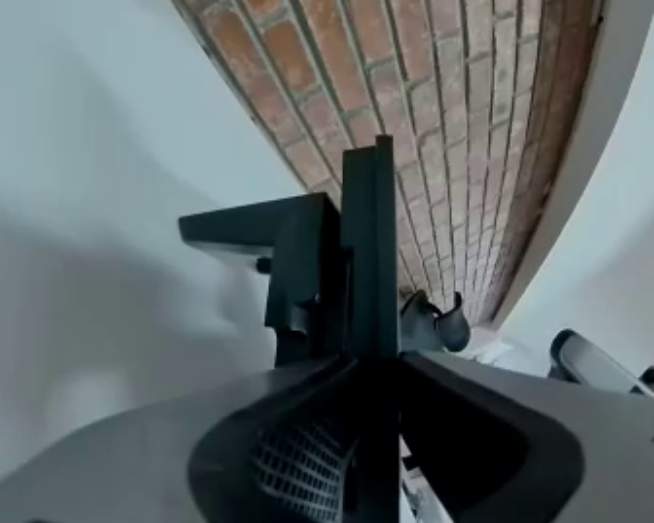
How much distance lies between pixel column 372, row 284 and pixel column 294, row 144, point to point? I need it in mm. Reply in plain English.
Roughly 420 mm.
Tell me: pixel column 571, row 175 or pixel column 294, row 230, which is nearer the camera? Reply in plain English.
Looks like pixel column 294, row 230.
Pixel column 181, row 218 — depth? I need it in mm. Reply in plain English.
I'd estimate 174 mm.
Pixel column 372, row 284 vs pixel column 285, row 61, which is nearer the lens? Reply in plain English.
It's pixel column 372, row 284.
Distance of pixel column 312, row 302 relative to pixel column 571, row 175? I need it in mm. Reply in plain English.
Roughly 900 mm in a straight line.
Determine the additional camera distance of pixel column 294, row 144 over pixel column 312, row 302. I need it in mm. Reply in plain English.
Approximately 343 mm.
